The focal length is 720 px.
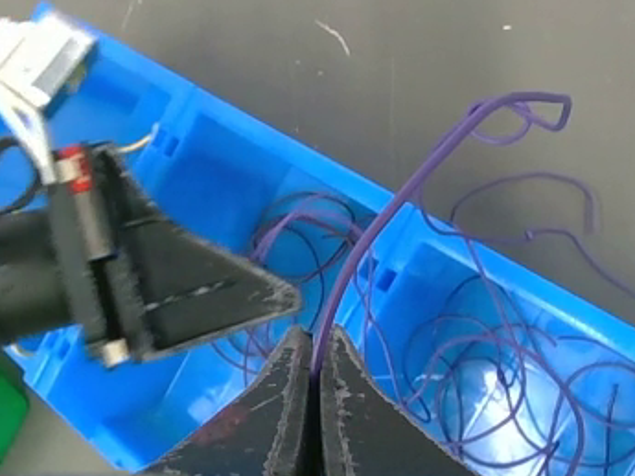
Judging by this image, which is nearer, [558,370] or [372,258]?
[372,258]

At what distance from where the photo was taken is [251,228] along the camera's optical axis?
50.1 cm

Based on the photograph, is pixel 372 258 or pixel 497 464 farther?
pixel 497 464

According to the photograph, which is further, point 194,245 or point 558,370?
point 558,370

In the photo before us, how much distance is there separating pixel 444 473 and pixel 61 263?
0.255 metres

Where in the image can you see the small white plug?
[32, 65]

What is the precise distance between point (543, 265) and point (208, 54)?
29.8 centimetres

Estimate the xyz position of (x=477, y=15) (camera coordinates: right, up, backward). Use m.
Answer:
(0.102, 0.142, -0.458)

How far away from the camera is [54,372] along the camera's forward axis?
424 mm

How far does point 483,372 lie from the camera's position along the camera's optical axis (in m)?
0.419

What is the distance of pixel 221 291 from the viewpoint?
341mm

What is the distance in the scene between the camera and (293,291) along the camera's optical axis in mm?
353

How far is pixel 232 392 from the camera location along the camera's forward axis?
49.1 cm

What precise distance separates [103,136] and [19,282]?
26.6cm

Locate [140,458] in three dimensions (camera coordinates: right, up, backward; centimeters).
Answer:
(-11.3, -14.1, -46.3)

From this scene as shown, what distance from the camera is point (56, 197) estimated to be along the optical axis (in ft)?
0.992

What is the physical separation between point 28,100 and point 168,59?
0.912ft

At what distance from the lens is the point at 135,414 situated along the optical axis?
0.500 meters
